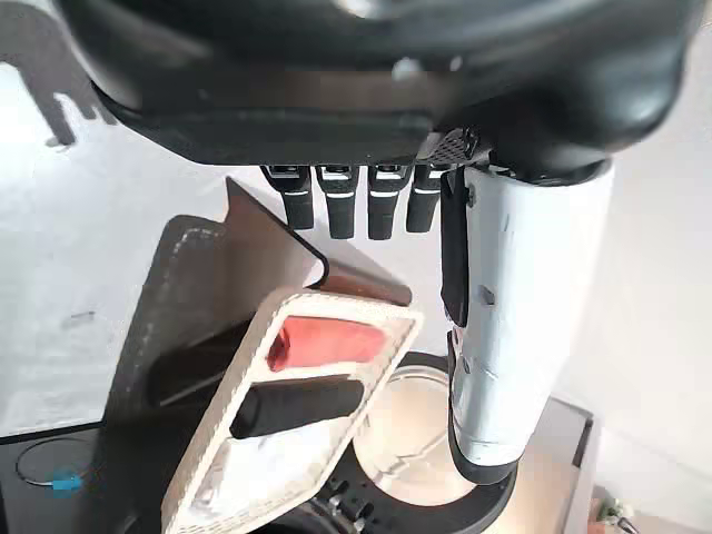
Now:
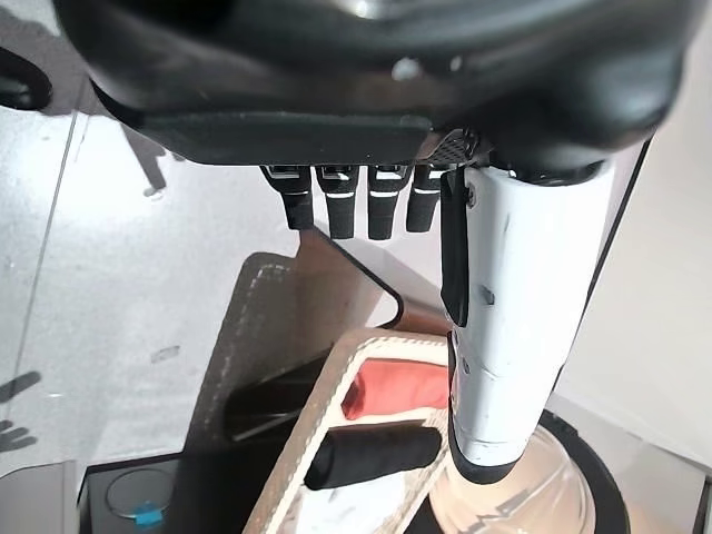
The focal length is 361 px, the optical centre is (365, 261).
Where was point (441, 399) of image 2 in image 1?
[362, 353]
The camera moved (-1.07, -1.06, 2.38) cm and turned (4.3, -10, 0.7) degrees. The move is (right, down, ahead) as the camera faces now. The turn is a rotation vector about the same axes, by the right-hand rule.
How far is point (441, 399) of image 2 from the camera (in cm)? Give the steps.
In image 1: (362, 353)
Lens distortion: small
Corrected for the turn = (362, 353) rotated by (-4.3, 10, -0.7) degrees = (428, 384)
Parallax in y = 384 - 399 = -15 px
Pixels from centre = 384 - 261 = 123 px
Depth = (focal length * move down - pixels from centre * move ahead) / parallax = (361 * (-1.06) - 123 * 2.38) / (-15) = (-382.66 - 292.74) / (-15) = -675.4 / (-15) = 45.0 cm
